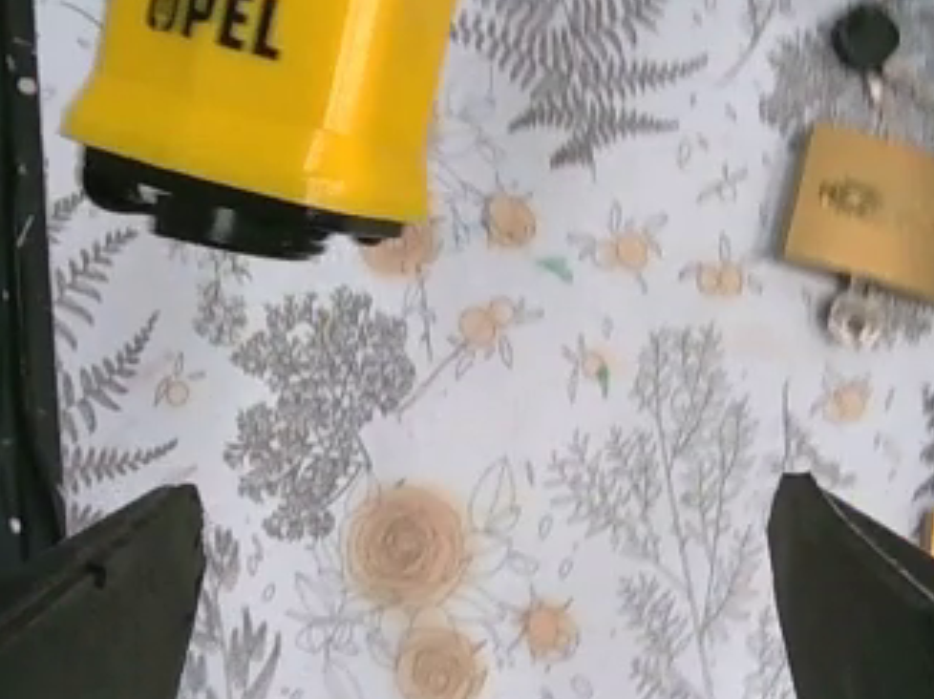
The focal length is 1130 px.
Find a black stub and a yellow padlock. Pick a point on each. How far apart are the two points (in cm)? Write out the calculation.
Black stub: pixel (193, 210), depth ≈ 15.2 cm
Yellow padlock: pixel (250, 110), depth ≈ 14.1 cm
Difference in the image plane ≈ 1.5 cm
Depth difference = 15.2 − 14.1 = 1.1 cm
Straight-line distance = √(difference in the image plane² + depth difference²) = √(1.5² + 1.1²) = 1.9 cm
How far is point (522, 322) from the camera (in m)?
0.39
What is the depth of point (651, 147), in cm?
40.0
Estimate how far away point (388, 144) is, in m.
0.14
